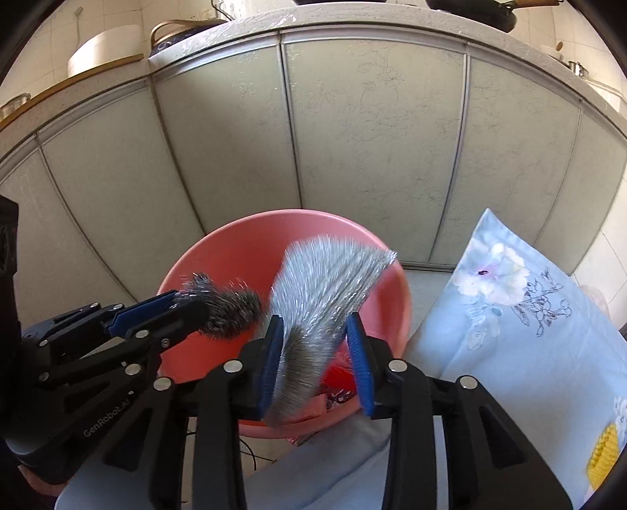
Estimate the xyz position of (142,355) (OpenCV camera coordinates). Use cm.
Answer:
(-7.5, 4.2, 8.0)

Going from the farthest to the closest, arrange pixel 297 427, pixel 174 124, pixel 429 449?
pixel 174 124, pixel 297 427, pixel 429 449

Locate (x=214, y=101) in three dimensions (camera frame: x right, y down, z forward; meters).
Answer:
(-0.246, -0.391, 0.466)

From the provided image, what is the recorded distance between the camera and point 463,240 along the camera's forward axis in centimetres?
64.0

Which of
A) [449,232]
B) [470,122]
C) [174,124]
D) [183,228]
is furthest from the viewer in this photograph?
[183,228]

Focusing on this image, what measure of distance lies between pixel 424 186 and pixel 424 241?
0.192 meters

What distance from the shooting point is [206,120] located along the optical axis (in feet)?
1.660

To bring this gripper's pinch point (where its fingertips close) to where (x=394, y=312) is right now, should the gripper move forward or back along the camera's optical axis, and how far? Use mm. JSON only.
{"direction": "forward", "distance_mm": 48}

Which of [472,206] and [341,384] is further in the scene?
[472,206]

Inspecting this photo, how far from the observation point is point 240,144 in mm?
551

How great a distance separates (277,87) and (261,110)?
70 mm

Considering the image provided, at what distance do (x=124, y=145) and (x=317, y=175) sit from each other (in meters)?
0.514

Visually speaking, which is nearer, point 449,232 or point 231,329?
point 231,329

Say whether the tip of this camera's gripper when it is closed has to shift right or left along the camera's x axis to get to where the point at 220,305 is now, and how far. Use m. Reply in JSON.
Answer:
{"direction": "left", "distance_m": 0.061}

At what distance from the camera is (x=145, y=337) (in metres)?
0.088

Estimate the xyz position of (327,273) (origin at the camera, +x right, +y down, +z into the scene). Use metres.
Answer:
(0.008, 0.008, 0.144)

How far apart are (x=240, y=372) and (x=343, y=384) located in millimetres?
257

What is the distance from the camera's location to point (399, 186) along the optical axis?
1.856 feet

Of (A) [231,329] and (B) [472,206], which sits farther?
(B) [472,206]

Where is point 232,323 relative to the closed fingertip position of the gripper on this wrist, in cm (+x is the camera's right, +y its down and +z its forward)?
(-5.5, 0.6, 2.0)

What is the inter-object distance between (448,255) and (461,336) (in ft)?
2.100

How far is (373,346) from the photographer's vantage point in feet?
0.304

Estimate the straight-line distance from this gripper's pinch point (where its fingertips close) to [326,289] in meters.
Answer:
0.022

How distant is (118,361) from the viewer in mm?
69

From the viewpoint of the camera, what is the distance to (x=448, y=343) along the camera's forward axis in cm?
14.8

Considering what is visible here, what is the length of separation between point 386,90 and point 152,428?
0.571 meters

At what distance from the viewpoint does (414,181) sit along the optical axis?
21.47 inches
